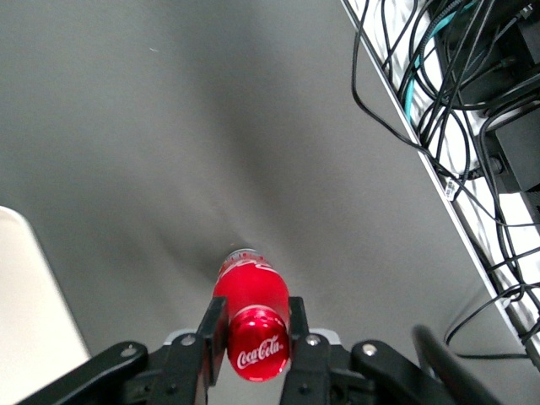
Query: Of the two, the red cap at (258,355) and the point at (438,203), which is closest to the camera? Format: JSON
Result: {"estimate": "red cap at (258,355)"}
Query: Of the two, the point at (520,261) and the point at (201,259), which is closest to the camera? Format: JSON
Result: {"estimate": "point at (201,259)"}
